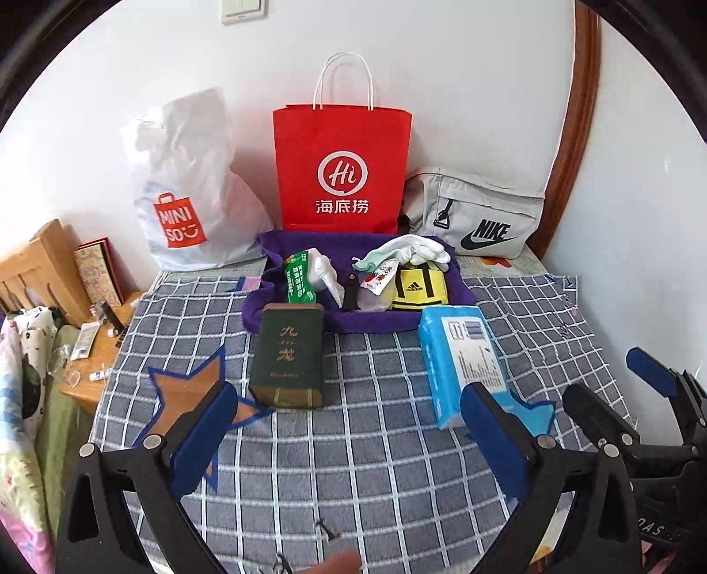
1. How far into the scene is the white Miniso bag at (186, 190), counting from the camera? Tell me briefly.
Roughly 32.4 cm from the viewpoint.
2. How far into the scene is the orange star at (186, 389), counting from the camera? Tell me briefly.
Roughly 30.6 cm from the viewpoint.
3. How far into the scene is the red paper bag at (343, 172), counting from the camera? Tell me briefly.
Roughly 42.7 cm from the viewpoint.
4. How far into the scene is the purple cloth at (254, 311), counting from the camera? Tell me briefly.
Roughly 35.9 cm from the viewpoint.
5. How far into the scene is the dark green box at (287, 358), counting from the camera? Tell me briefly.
Roughly 28.8 cm from the viewpoint.
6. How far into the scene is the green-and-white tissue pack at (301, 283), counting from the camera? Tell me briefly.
Roughly 41.6 cm from the viewpoint.
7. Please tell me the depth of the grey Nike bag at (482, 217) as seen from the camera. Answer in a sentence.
It's 48.6 cm away.
